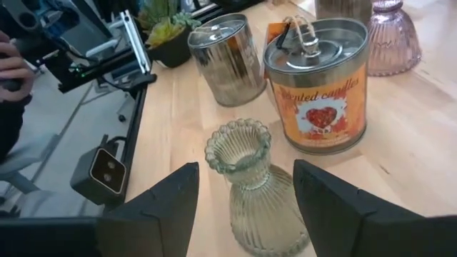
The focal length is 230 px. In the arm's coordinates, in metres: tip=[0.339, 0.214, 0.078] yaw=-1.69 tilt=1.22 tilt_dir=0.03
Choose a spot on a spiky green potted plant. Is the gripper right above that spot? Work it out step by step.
Spiky green potted plant: at (167, 38)
Where the gripper would land: (277, 221)
Gap right in the picture ≈ -0.137 m
Gap up in the picture ≈ 0.352 m
Picture right, in the arm's axes = (cos(yaw), sin(yaw)) = (cos(-1.69), sin(-1.69)) = (-0.119, -0.993)
Picture up, in the arm's axes = (-sin(yaw), cos(yaw)) = (0.993, -0.119)
Move = gap right * picture right + gap up * picture up = -0.137 * (-0.119, -0.993) + 0.352 * (0.993, -0.119) = (0.366, 0.094) m
New position = tip + move = (0.339, 0.214) + (0.366, 0.094) = (0.705, 0.308) m
Distance to move = sqrt(0.366^2 + 0.094^2) = 0.378 m
Lined up (within 0.02 m)? 0.378 >= 0.02, so no
